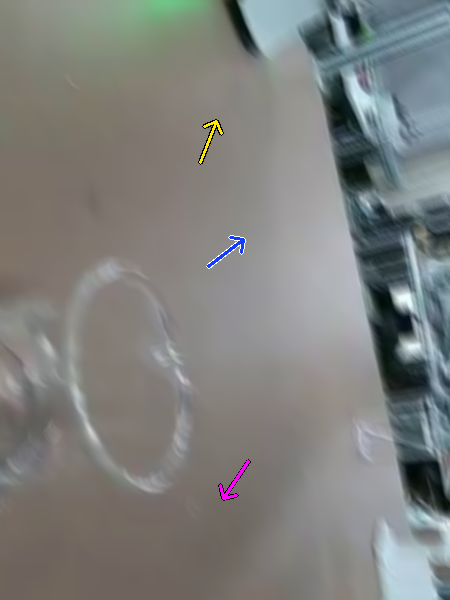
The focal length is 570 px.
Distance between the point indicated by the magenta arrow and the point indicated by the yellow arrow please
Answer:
31.8 cm
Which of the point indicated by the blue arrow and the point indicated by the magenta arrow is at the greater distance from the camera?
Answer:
the point indicated by the blue arrow
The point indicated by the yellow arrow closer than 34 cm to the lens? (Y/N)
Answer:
N
